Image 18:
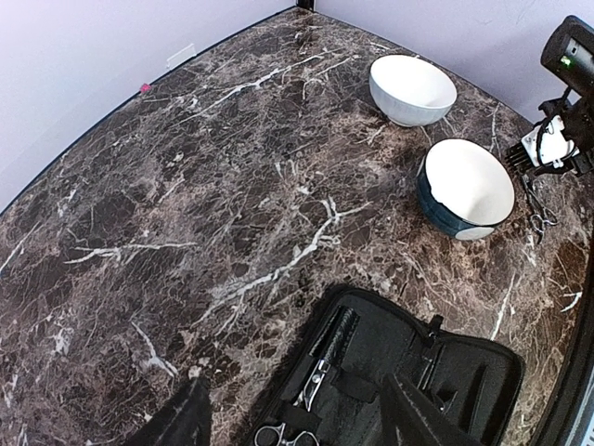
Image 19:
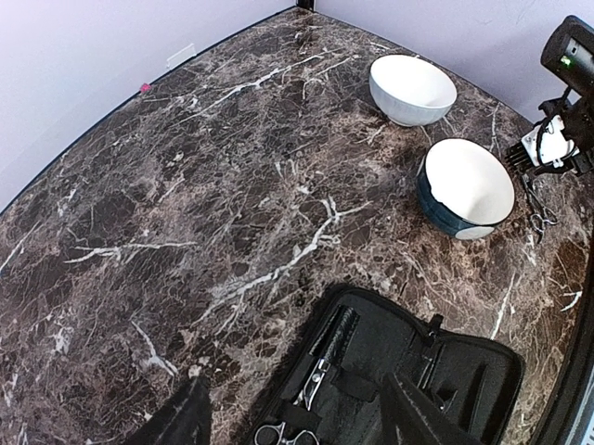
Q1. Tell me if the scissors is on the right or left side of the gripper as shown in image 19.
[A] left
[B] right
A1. B

